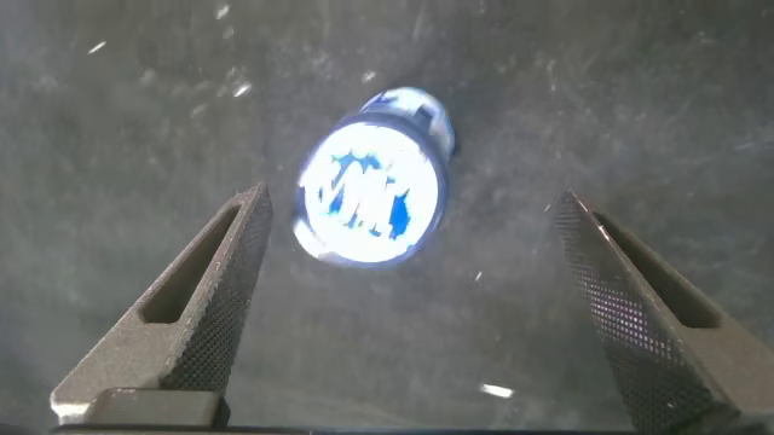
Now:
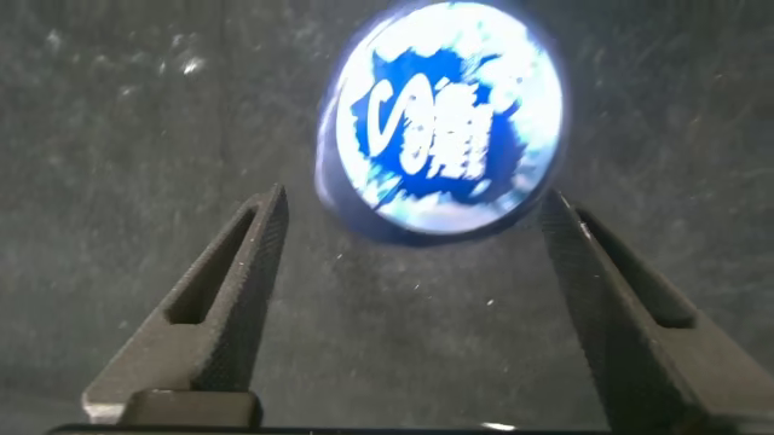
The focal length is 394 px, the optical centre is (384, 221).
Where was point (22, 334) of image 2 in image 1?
[127, 291]
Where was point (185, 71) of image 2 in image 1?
[237, 94]
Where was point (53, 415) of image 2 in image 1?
hidden
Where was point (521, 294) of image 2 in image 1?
[506, 269]
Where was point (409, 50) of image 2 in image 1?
moved
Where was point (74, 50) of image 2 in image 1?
[161, 82]
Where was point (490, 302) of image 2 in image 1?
[479, 276]
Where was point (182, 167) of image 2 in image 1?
[235, 164]
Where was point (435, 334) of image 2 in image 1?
[435, 302]
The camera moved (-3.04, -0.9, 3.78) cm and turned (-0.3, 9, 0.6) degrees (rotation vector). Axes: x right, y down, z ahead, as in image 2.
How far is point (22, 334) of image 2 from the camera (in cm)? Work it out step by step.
Match in image 1: (127, 291)
Lens distortion: small
With the camera's turn undone = (127, 291) rotated by (0.3, -9, -0.6) degrees = (29, 301)
Parallax in y = 301 - 334 = -33 px
Pixels from centre = 301 - 221 = 80 px
Depth = (focal length × move down - pixels from centre × move ahead) / parallax = (394 × (-0.9) - 80 × 3.78) / (-33) = (-354.6 - 302.4) / (-33) = -657 / (-33) = 19.9 cm
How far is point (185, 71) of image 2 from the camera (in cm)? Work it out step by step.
Match in image 1: (237, 94)
Lens distortion: small
With the camera's turn undone = (237, 94) rotated by (0.3, -9, -0.6) degrees = (160, 84)
Parallax in x = 160 - 185 = -25 px
Pixels from centre = 160 - 384 = -224 px
Depth = (focal length × move right - pixels from centre × move ahead) / parallax = (394 × (-3.04) - (-224) × 3.78) / (-25) = (-1197.76 - (-846.72)) / (-25) = -351.04 / (-25) = 14.0 cm
